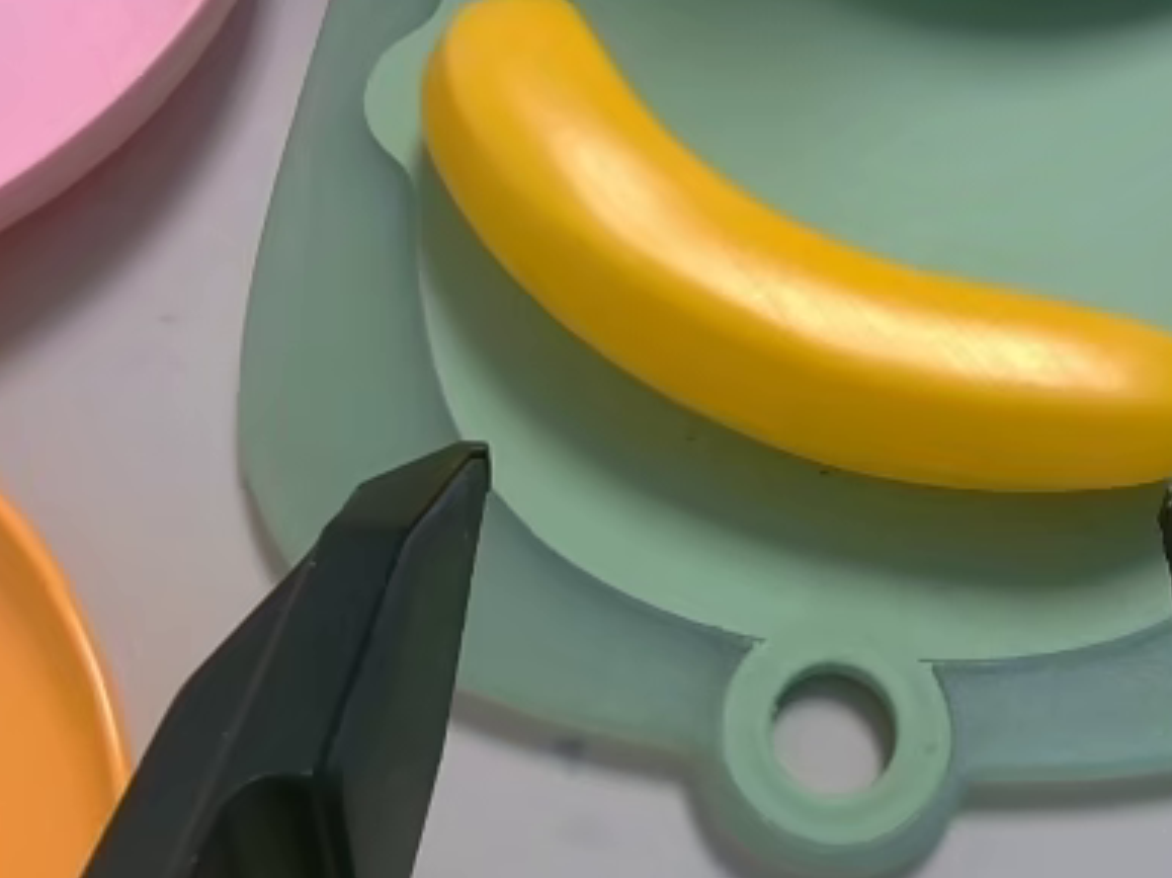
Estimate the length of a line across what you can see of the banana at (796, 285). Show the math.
True size: about 13.5 cm
Edge pixels: (431, 58), (1122, 488)
Size in the image = sqrt((1122 - 431)^2 + (488 - 58)^2) = 814 px
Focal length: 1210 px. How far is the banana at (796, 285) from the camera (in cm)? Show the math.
Distance from the camera = focal length * true size / size in the image = 1210 * 13.5 / 814 = 20.1 cm
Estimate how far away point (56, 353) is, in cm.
21.5
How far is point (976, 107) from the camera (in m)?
0.233
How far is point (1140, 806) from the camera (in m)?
0.183
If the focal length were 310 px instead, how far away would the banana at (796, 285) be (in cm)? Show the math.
Distance from the camera = focal length * true size / size in the image = 310 * 13.5 / 814 = 5.1 cm
